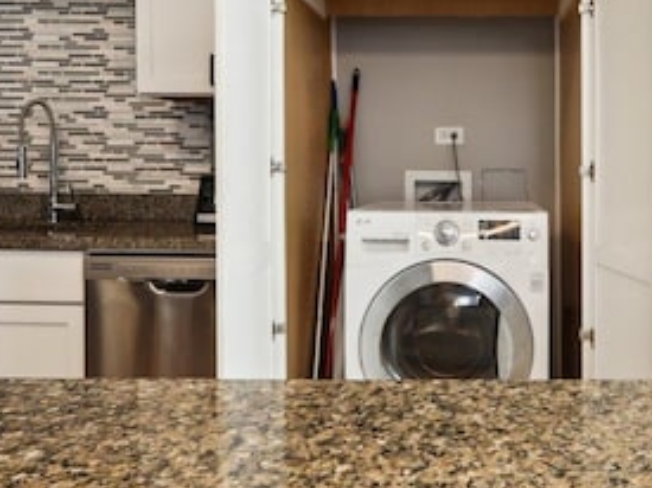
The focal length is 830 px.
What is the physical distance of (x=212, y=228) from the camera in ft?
10.1

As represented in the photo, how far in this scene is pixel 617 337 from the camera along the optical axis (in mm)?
2336

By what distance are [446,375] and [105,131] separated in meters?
1.66

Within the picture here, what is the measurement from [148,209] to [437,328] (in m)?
1.31

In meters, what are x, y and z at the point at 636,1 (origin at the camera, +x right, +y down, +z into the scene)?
(0.82, -0.64, 2.08)

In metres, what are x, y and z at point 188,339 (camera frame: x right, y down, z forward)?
(-0.42, 0.30, 2.71)

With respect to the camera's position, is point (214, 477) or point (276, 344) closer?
point (214, 477)

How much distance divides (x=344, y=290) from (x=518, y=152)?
1090mm

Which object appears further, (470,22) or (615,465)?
(470,22)

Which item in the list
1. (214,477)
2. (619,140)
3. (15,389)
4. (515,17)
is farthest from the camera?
(515,17)

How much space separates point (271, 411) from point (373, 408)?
85 millimetres

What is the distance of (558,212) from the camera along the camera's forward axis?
10.6 feet

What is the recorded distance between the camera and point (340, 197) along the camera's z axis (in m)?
3.32

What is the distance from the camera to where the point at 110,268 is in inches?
108

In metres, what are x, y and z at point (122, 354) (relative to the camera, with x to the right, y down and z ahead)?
(-0.63, 0.34, 2.75)

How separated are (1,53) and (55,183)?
1.88 ft

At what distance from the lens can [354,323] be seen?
2.72 meters

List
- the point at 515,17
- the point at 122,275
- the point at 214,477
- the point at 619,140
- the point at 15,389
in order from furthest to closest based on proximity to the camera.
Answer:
1. the point at 515,17
2. the point at 122,275
3. the point at 619,140
4. the point at 15,389
5. the point at 214,477

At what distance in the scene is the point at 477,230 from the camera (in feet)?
8.70

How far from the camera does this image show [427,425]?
666mm

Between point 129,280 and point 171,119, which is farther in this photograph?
point 171,119

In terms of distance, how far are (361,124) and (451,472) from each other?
9.63 feet

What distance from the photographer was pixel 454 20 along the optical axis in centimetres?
332
